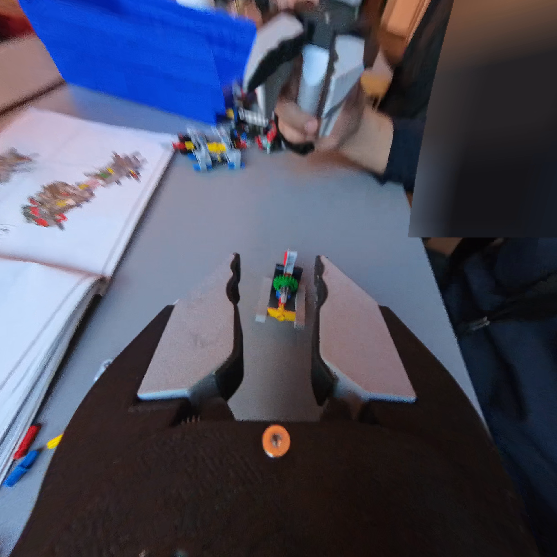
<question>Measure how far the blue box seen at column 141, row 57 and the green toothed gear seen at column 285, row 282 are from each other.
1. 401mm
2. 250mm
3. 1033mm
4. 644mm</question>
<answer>1</answer>
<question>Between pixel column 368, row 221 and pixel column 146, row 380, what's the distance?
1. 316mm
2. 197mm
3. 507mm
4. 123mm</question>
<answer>1</answer>
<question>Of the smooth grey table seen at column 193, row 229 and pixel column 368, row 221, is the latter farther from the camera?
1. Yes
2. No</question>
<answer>1</answer>
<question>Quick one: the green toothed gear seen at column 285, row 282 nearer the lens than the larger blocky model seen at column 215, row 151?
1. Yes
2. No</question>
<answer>1</answer>
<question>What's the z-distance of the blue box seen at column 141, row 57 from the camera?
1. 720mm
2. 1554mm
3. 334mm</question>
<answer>3</answer>
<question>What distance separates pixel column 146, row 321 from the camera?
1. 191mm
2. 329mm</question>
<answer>1</answer>
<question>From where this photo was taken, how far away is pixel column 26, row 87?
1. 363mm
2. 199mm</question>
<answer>1</answer>
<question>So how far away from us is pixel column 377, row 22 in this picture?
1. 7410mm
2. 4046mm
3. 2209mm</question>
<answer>2</answer>
